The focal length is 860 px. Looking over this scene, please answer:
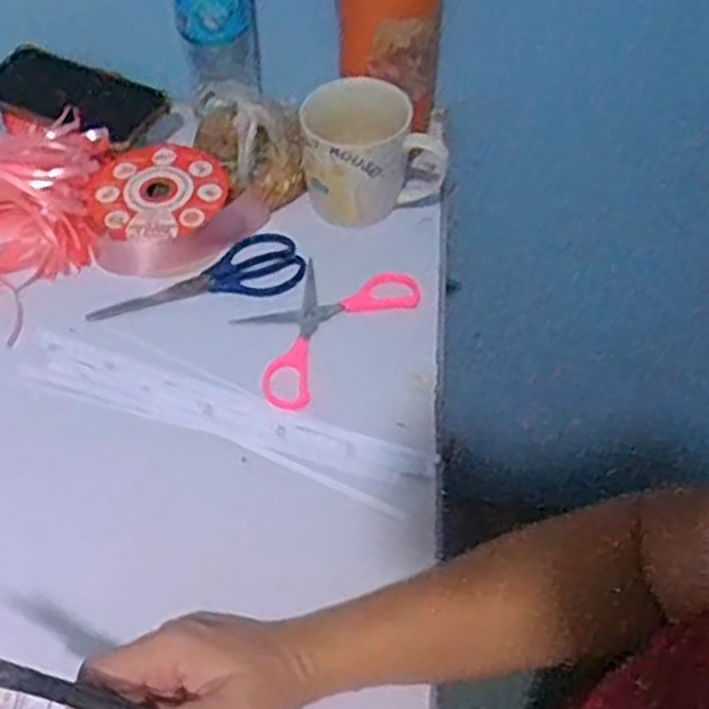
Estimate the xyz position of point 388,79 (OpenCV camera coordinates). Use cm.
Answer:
(2.5, -21.9, 69.8)

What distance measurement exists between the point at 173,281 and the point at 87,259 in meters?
0.07

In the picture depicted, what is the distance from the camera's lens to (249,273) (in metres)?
0.67

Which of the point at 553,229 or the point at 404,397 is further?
the point at 553,229

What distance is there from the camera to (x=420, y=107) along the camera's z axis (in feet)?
2.18

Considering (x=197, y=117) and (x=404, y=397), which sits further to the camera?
(x=197, y=117)

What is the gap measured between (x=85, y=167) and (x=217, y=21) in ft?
0.52

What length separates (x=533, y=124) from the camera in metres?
0.75

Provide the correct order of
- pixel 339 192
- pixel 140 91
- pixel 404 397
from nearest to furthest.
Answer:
pixel 404 397 → pixel 339 192 → pixel 140 91

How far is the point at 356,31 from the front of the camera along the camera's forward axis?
0.69 m

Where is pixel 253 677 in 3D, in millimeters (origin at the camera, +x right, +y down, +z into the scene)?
(-51, 164, 426)

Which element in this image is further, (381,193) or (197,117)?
(197,117)

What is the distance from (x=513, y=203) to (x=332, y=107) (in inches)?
8.78

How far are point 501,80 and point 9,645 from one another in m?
0.56

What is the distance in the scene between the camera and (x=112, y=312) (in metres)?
0.65

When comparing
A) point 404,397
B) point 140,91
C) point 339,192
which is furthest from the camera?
point 140,91

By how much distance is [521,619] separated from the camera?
1.481 feet

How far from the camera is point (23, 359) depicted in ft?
2.03

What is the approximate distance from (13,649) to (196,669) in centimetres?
14.4

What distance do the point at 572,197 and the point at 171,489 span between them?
44.0 centimetres

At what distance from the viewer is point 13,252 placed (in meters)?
0.68

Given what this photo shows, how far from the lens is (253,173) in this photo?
2.291 ft

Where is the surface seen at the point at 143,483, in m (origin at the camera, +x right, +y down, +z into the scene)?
(-0.144, 0.087, 0.568)
